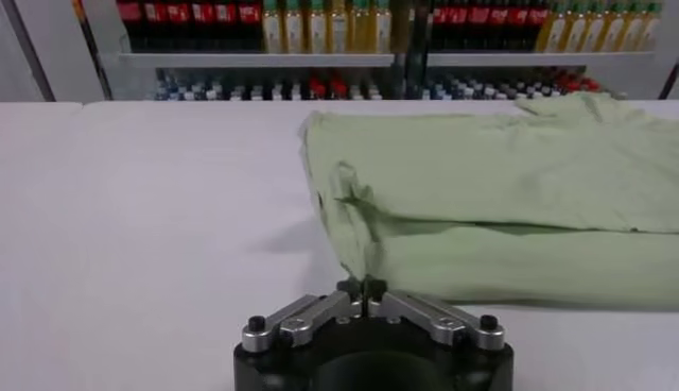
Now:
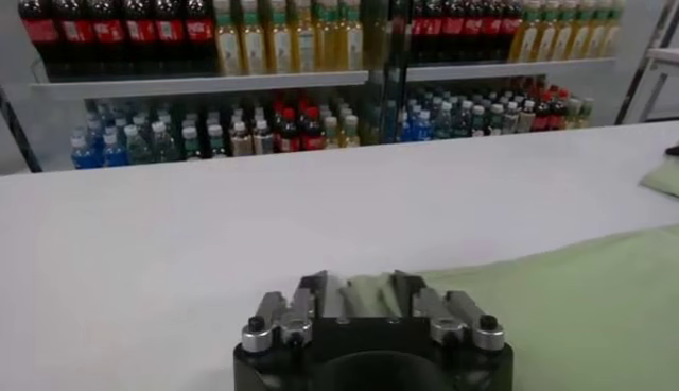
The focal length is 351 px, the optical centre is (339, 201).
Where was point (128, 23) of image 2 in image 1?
[193, 6]
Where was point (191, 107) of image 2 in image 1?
[239, 81]
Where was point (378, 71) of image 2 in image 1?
[402, 55]
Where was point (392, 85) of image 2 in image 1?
[415, 68]
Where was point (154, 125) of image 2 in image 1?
[208, 93]
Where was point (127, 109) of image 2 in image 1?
[188, 80]
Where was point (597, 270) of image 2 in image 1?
[466, 174]
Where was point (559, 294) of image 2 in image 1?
[428, 182]
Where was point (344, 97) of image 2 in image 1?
[374, 80]
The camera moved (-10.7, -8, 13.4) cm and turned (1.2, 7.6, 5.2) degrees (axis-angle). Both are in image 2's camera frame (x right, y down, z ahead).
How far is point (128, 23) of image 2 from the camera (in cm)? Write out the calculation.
Same point in image 1: (193, 6)
Lens distortion: small
Without the rotation = (193, 6) rotated by (-1.2, -7.6, -5.2) degrees = (119, 19)
Parallax in x = 119 - 128 = -9 px, too small to triangulate
Depth ≈ 86.3 cm
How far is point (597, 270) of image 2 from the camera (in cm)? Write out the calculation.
Same point in image 1: (466, 174)
Lens distortion: small
Without the rotation = (466, 174) rotated by (-1.2, -7.6, -5.2) degrees = (413, 173)
Parallax in x = 413 - 597 = -184 px
Pixels from centre = 413 - 339 = 74 px
Depth = (focal length × move right - pixels from centre × move ahead) / parallax = (351 × (-10.7) - 74 × 13.4) / (-184) = (-3755.7 - 991.6) / (-184) = -4747.3 / (-184) = 25.8 cm
